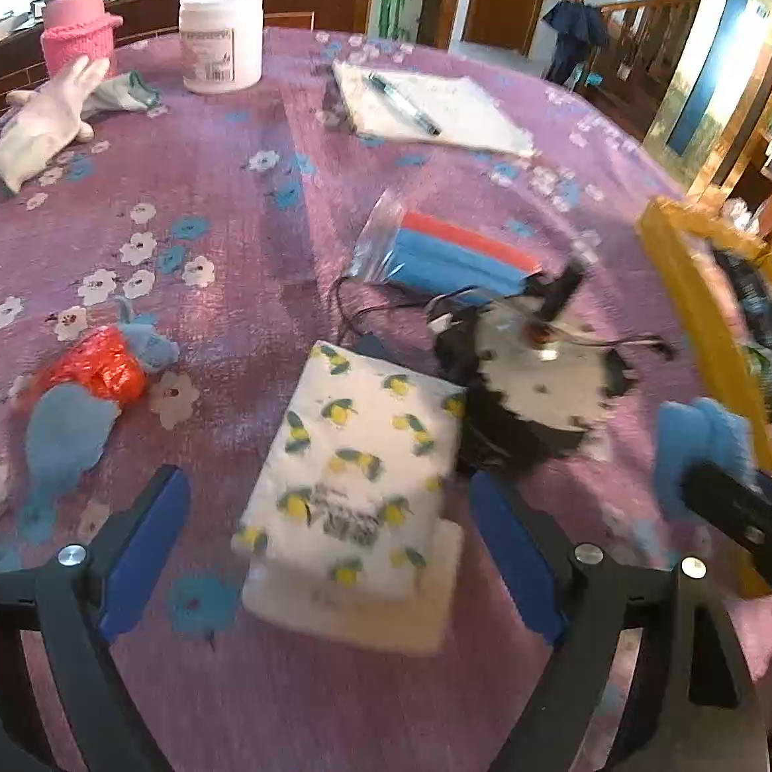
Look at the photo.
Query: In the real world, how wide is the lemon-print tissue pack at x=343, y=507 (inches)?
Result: Roughly 2.1 inches.
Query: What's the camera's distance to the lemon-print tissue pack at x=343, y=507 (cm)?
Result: Its depth is about 10.5 centimetres.
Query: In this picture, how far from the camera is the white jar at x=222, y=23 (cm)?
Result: It's 27.7 centimetres away.
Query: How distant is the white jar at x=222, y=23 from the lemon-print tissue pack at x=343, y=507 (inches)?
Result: That's roughly 16.1 inches.
